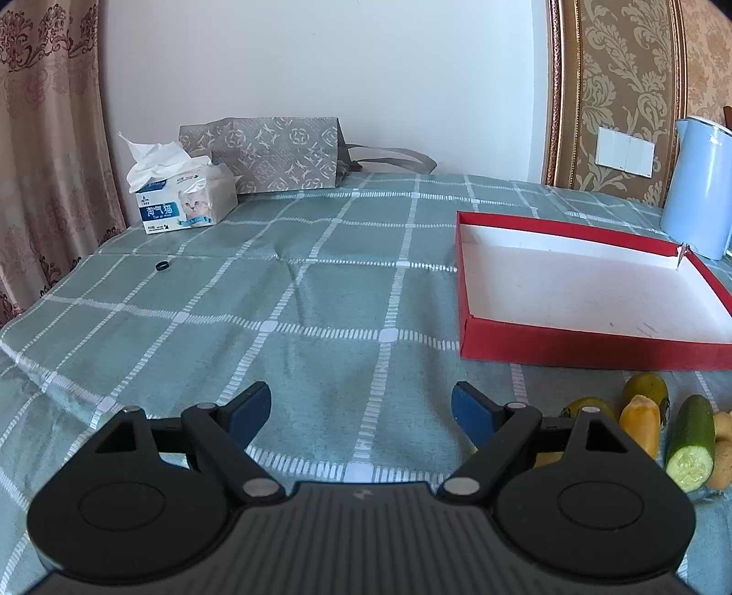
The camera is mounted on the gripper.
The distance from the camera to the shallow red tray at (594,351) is 18.5 cm.
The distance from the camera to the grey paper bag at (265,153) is 50.1 cm.
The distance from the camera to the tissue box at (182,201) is 41.3 cm.
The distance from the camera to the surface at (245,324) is 25.5 cm.
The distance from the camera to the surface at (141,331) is 25.1 cm.
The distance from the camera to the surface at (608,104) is 50.6 cm.
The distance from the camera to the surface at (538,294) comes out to 26.8 cm.
